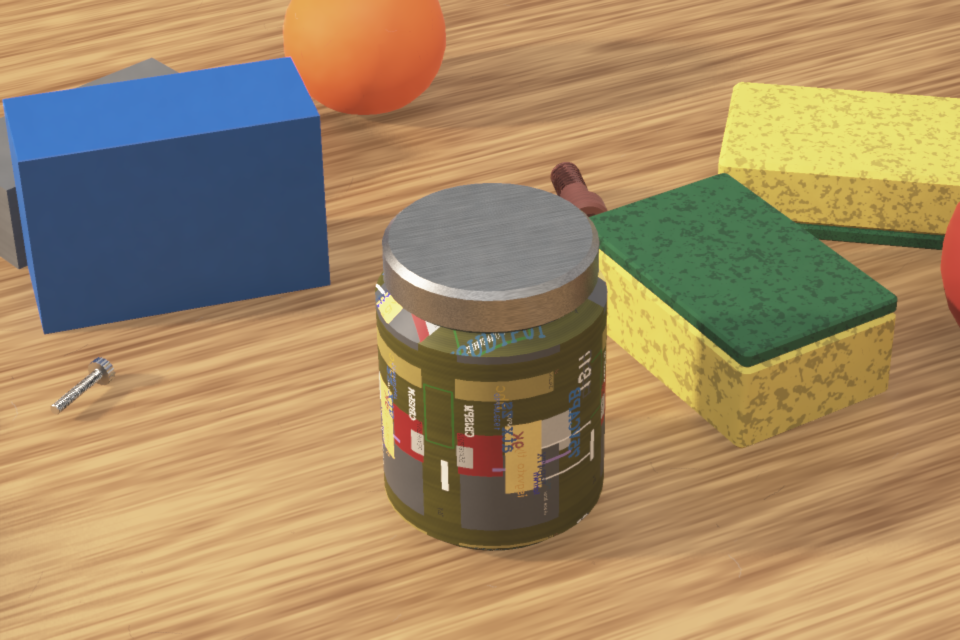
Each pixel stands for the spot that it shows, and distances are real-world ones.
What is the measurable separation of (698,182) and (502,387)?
0.182 m

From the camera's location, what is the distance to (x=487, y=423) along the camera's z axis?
0.668m

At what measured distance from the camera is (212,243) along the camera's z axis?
2.648 ft

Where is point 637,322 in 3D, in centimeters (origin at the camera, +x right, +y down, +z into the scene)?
(5.5, 0.1, 77.7)

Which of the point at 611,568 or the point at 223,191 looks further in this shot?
the point at 223,191

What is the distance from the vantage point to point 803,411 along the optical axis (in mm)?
750

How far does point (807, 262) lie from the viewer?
767 mm

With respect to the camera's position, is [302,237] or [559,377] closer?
[559,377]

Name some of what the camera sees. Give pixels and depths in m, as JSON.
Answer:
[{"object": "jar", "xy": [492, 365], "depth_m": 0.656}, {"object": "block", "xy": [169, 192], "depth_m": 0.791}]

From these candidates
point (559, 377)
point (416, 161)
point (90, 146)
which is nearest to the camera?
point (559, 377)

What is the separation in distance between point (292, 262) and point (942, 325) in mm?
238

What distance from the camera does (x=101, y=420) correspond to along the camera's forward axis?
0.764 metres

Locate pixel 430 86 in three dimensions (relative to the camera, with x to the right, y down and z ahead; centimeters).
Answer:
(-2.1, -10.1, 96.1)

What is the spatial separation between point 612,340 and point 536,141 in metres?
0.147

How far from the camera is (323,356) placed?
31.26 inches

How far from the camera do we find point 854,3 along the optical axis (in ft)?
3.350

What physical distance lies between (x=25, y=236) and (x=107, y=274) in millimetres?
38

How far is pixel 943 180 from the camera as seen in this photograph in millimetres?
829
